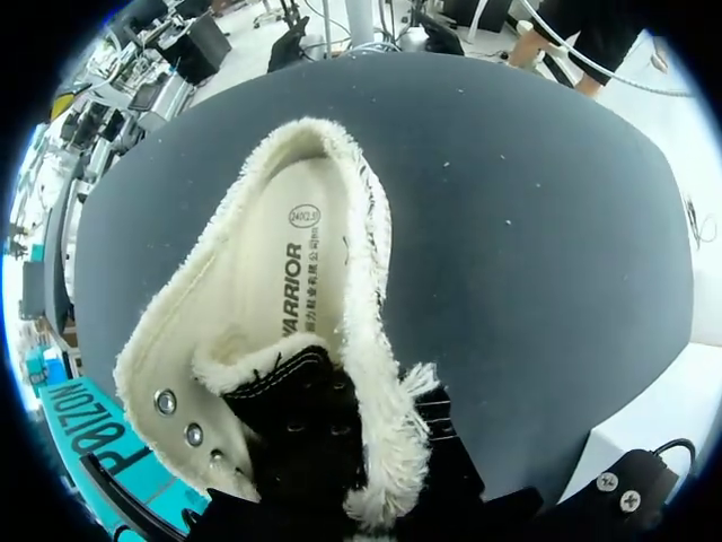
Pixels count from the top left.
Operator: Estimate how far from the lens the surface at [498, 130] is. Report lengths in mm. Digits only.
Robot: 130
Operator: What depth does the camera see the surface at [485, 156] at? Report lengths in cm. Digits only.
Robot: 13.0
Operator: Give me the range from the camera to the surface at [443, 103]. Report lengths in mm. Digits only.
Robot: 134
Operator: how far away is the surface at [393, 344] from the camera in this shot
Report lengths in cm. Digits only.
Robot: 13.0
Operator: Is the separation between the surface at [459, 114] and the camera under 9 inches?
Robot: Yes.
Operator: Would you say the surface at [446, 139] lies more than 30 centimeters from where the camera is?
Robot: No.
